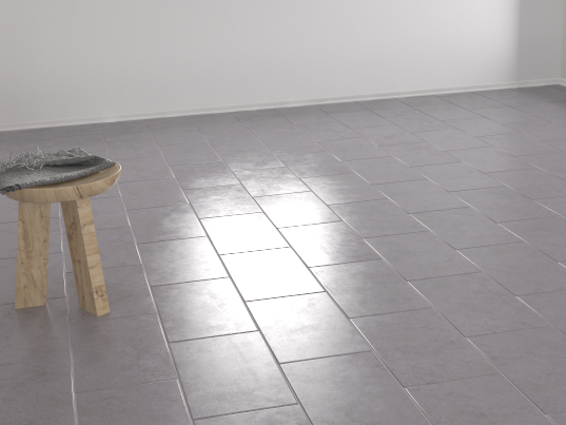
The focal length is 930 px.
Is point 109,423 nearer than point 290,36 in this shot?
Yes

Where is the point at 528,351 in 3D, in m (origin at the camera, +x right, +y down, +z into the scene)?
(0.75, 0.42, 2.85)

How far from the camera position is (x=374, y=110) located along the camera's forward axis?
254 inches

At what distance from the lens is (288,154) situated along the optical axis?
5322 mm

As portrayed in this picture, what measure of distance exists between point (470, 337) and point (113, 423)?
1151 millimetres

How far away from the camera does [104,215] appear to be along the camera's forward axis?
4328 millimetres

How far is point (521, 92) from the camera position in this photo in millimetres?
6873

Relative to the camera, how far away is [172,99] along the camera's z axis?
6.44 metres

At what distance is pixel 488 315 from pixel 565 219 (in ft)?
3.65

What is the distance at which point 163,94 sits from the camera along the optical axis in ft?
21.1

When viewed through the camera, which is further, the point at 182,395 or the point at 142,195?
the point at 142,195

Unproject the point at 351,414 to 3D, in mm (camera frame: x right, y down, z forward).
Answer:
(185, 546, 2527)

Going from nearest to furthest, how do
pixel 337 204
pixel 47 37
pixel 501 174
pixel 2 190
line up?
pixel 2 190
pixel 337 204
pixel 501 174
pixel 47 37

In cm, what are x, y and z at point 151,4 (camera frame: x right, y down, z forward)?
(-88, -139, 623)

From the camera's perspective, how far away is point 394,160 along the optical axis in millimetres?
5104

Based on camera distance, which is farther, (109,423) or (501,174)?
(501,174)

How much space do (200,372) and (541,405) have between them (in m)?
0.98

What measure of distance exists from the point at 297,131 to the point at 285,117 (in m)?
0.44

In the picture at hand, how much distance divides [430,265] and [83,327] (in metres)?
1.32

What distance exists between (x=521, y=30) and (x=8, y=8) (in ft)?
12.0

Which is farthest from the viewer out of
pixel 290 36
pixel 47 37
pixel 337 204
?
pixel 290 36

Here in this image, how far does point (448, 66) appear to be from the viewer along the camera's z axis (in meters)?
6.87

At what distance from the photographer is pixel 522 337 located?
2947 millimetres
